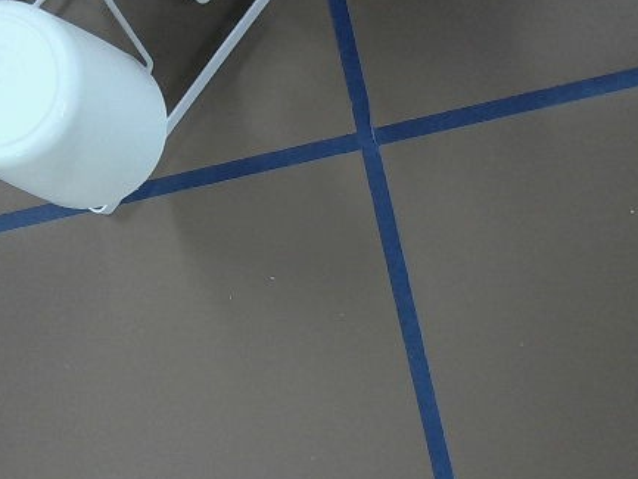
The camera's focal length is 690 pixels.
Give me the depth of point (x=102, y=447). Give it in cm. 38
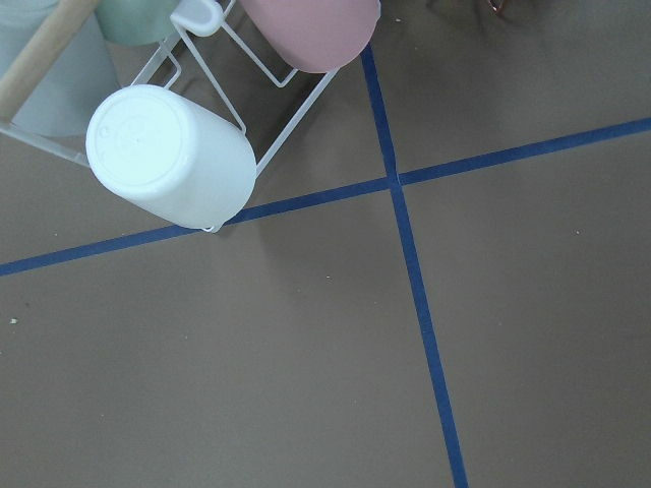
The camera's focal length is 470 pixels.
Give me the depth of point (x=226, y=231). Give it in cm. 39
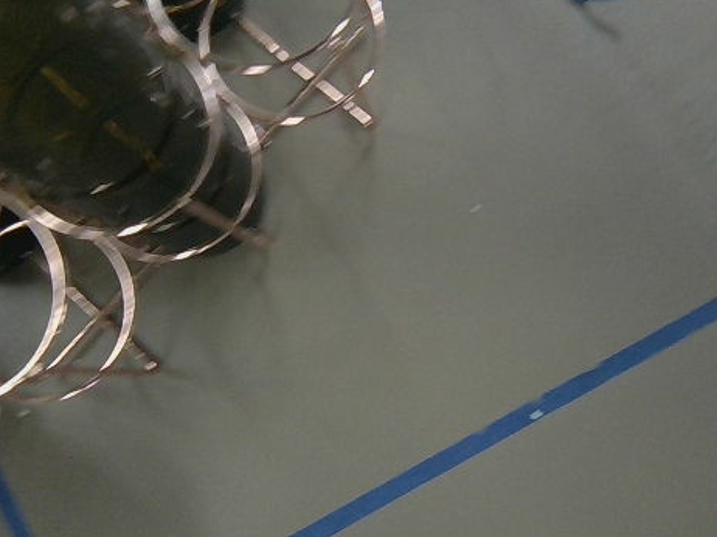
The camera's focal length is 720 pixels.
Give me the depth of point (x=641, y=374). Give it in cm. 35
